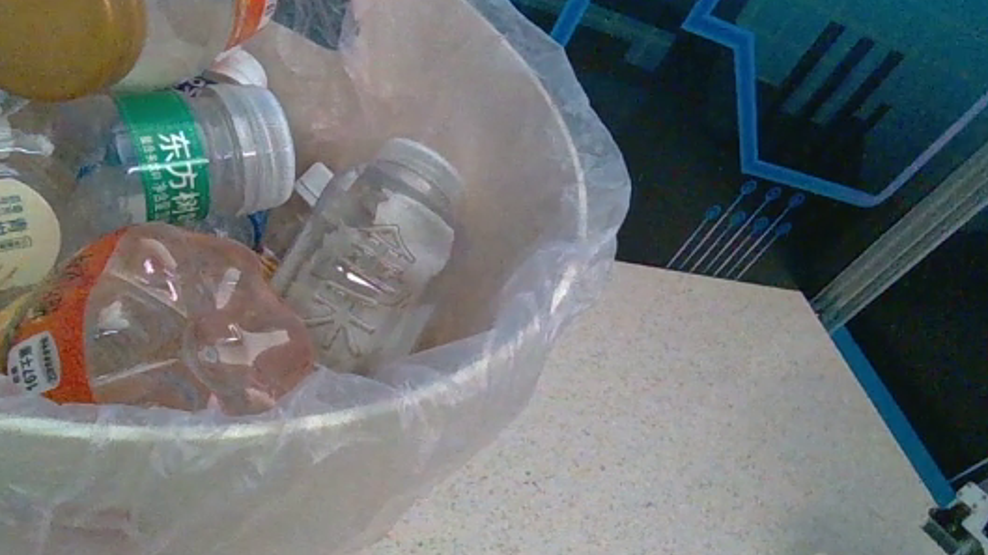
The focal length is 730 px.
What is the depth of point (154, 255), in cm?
15.2
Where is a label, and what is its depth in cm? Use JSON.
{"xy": [170, 169], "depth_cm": 20.7}
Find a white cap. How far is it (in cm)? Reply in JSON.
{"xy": [258, 116], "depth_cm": 22.3}
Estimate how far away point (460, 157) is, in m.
0.296
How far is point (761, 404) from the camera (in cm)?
73.5
